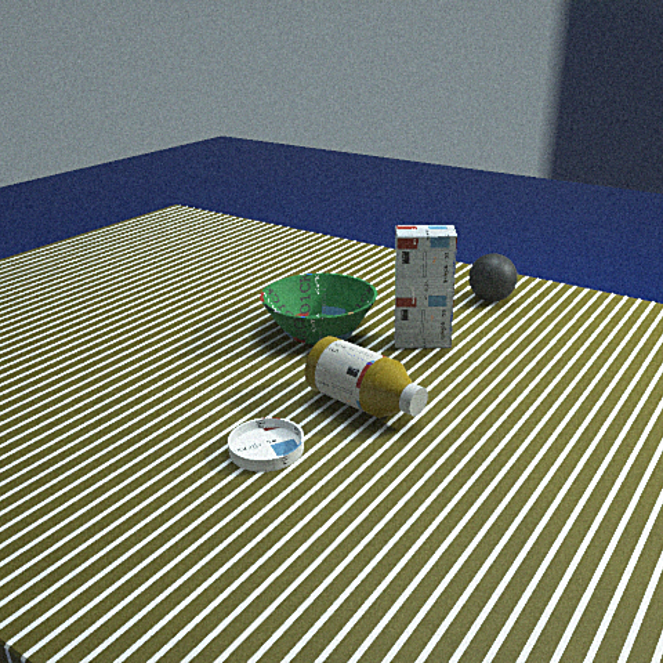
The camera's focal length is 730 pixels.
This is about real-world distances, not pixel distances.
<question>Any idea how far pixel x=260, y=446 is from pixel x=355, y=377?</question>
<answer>12 centimetres</answer>
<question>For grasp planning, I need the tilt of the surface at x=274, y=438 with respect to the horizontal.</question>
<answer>0 degrees</answer>
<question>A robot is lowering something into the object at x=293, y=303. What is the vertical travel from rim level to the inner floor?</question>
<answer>5 centimetres</answer>
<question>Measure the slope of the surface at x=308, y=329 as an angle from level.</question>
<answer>58 degrees</answer>
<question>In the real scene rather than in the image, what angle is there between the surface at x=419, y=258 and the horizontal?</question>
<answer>90 degrees</answer>
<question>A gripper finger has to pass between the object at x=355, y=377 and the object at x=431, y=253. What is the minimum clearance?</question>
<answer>10 centimetres</answer>
